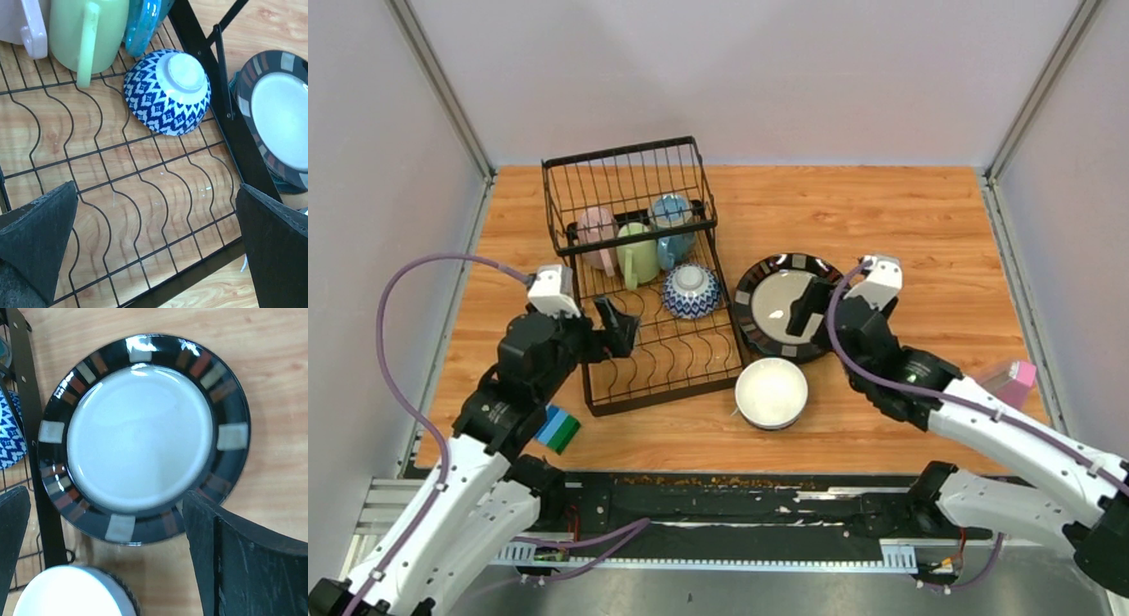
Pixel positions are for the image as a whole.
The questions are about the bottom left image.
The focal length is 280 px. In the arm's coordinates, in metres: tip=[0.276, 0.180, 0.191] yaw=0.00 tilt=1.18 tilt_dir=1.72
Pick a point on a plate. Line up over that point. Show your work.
Plate: pixel (107, 494)
Where the gripper would land: (155, 512)
Offset right in the picture ~ -0.052 m
Offset up in the picture ~ 0.021 m
Picture right, in the arm's axes = (cos(yaw), sin(yaw)) = (cos(0.00), sin(0.00)) = (1.000, 0.000)
Picture up, in the arm's axes = (-sin(yaw), cos(yaw)) = (0.000, 1.000)
Move = offset right * picture right + offset up * picture up = -0.052 * (1.000, 0.000) + 0.021 * (0.000, 1.000) = (-0.052, 0.021) m
Goal = tip + move = (0.276, 0.180) + (-0.052, 0.021) = (0.224, 0.201) m
Length of the move = sqrt((-0.052)**2 + 0.021**2) = 0.056 m
Already lined up (within 0.02 m)? 0.056 >= 0.02, so no
